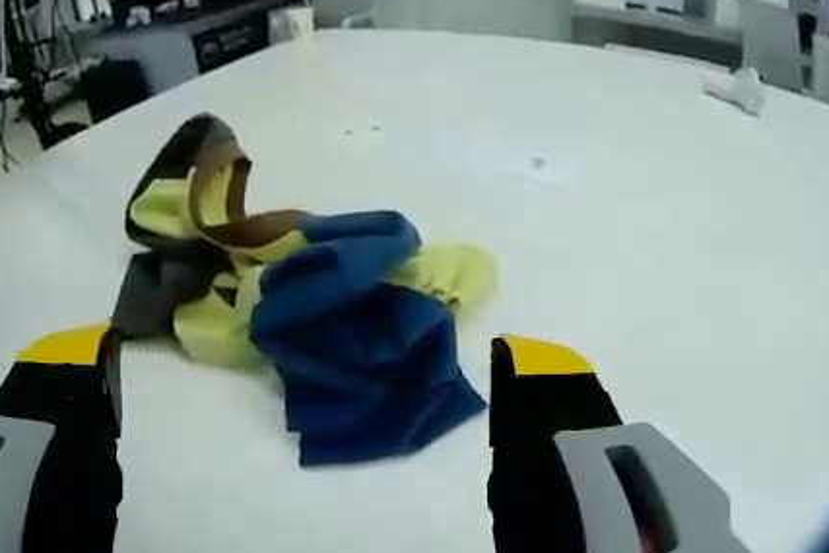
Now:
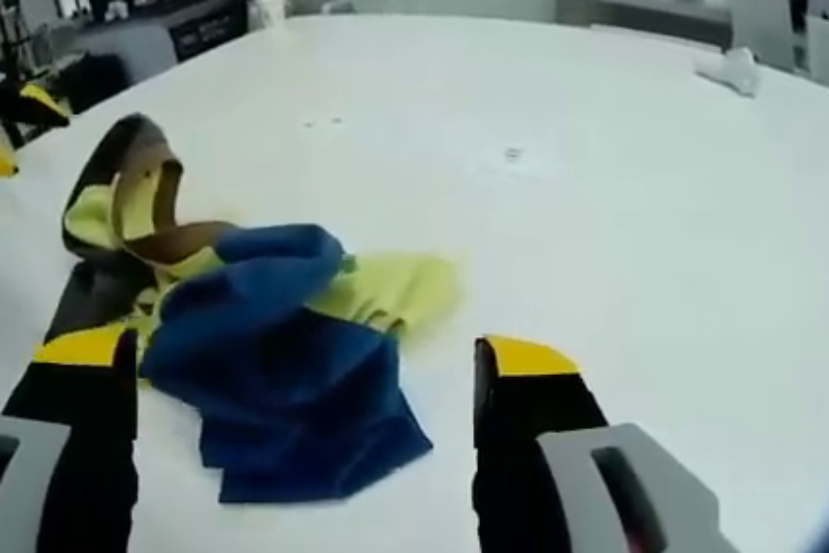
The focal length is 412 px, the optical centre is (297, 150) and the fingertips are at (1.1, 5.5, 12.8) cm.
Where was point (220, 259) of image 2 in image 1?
[306, 240]
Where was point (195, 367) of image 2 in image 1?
[292, 333]
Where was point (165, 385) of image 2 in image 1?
[267, 349]
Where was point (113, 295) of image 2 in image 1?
[186, 282]
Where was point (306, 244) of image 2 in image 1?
[386, 227]
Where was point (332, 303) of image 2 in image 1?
[404, 279]
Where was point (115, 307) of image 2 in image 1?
[189, 292]
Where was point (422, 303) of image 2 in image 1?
[468, 288]
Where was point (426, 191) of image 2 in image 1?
[460, 195]
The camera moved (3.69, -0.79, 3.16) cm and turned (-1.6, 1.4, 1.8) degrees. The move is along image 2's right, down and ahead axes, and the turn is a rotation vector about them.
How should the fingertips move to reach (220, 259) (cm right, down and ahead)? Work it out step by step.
In image 1: (306, 240)
Lens distortion: small
With the camera's turn undone = (306, 240) rotated by (1.6, -1.4, -1.8) degrees = (299, 228)
Parallax in x = 299 − 220 = 79 px
Pixels from centre = 299 − 297 = 2 px
Depth = (focal length × move right − pixels from centre × move ahead) / parallax = (412 × 3.69 − 2 × 3.16) / 79 = (1520.28 − 6.32) / 79 = 1513.96 / 79 = 19.2 cm
Right of the camera ≈ -3.7 cm
Down from the camera ≈ 5.2 cm
Offset = (right, down, depth) − fingertips = (-3.7, 5.2, 19.2) − (1.1, 5.5, 12.8) = (-4.8, -0.3, 6.4) cm
Between the fingers? no
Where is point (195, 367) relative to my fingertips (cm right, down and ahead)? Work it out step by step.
In image 1: (292, 333)
Lens distortion: too large to triangulate
Depth by eye ≈ 13.5 cm
Right of the camera ≈ -3.8 cm
Down from the camera ≈ 8.1 cm
Offset = (right, down, depth) − fingertips = (-3.8, 8.1, 13.5) − (1.1, 5.5, 12.8) = (-4.9, 2.6, 0.7) cm
Between the fingers? no
